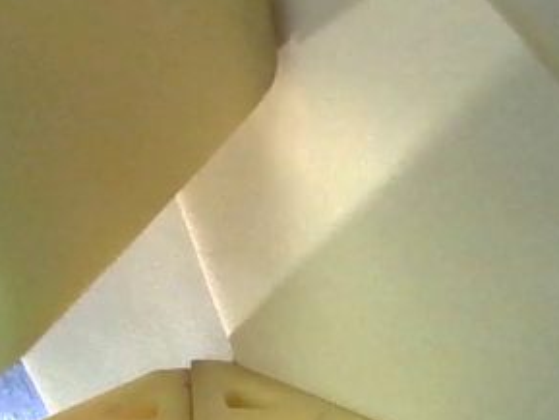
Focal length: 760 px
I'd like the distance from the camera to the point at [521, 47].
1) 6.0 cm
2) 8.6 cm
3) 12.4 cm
1
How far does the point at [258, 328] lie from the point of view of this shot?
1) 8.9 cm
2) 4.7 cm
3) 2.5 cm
1
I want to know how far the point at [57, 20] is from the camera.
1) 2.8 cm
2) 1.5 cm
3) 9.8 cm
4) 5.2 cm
4
